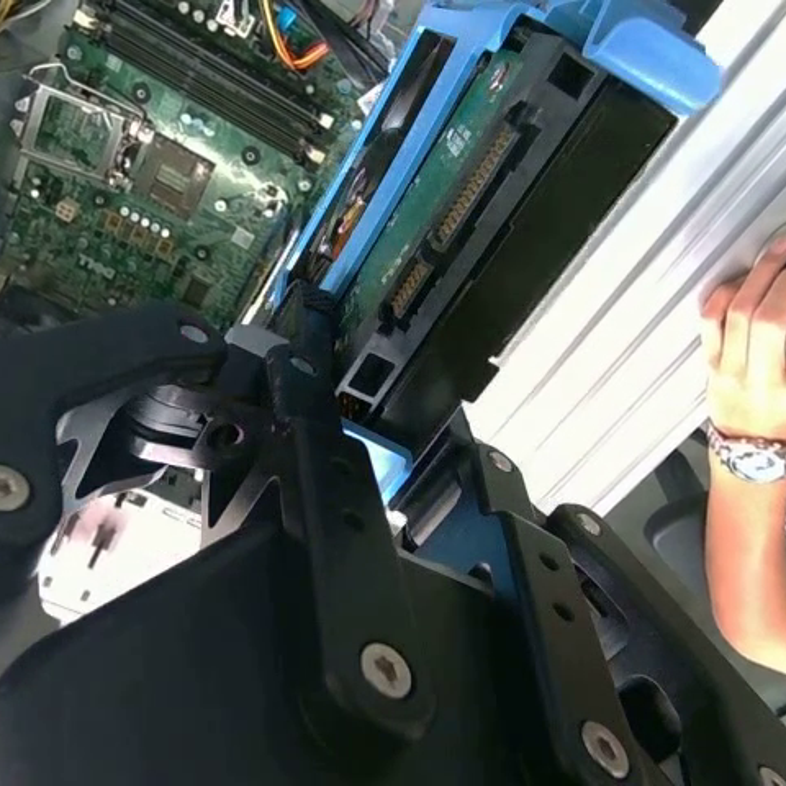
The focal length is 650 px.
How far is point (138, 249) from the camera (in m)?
0.446
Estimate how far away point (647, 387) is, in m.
0.513
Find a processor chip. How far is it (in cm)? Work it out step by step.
Position in the image: (171, 176)
Endpoints: (142, 159), (202, 193)
Size in the image = sqrt((202 - 142)**2 + (193 - 159)**2) = 69 px
Physical size ~ 4.3 cm
Distance = focal length * physical size / size in the image = 650 * 4.3 / 69 = 40.5 cm
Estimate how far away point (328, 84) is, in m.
0.385
